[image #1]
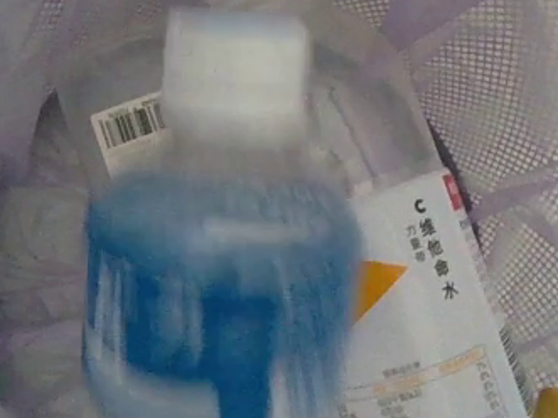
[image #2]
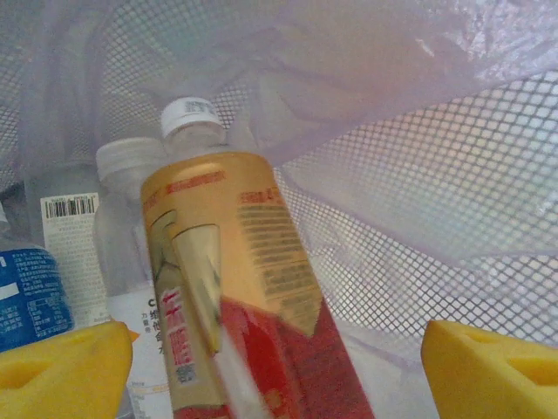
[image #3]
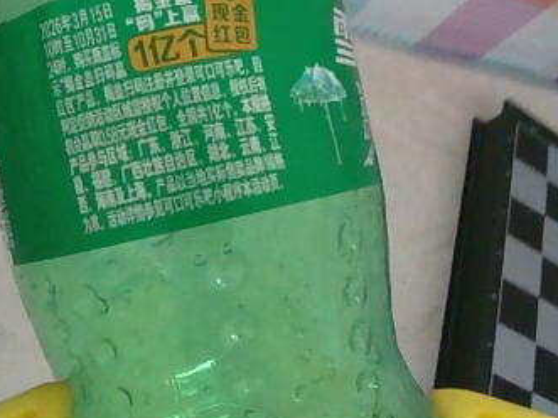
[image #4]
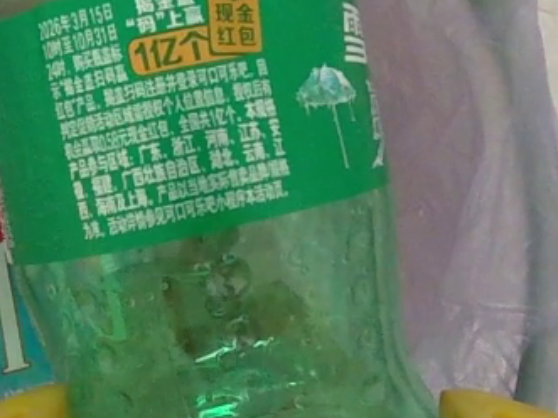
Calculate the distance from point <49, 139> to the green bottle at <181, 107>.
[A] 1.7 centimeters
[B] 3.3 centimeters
A
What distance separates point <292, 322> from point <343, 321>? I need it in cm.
0.7 centimeters
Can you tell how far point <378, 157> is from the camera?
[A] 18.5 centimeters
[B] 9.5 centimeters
B
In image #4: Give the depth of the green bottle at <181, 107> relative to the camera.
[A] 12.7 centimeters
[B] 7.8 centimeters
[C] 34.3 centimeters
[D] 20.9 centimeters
B
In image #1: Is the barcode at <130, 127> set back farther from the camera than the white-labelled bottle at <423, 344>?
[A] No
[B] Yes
B
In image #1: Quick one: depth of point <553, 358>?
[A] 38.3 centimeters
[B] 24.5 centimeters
B
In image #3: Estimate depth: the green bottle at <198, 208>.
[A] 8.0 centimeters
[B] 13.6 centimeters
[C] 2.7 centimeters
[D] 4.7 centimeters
A
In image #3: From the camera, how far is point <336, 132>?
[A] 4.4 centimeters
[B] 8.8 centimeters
B
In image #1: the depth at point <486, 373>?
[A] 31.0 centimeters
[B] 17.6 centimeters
B
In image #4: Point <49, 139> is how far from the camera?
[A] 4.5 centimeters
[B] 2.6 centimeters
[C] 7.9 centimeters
C
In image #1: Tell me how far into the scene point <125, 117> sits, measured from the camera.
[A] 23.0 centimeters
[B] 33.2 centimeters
A
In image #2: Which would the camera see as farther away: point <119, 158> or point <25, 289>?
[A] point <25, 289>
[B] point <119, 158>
B
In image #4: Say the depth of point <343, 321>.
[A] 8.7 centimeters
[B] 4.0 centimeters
A
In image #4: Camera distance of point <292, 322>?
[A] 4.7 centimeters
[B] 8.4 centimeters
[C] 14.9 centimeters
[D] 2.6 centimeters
B
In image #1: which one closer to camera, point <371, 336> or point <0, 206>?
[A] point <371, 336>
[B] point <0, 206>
A
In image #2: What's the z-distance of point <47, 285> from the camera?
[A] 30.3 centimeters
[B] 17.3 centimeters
B
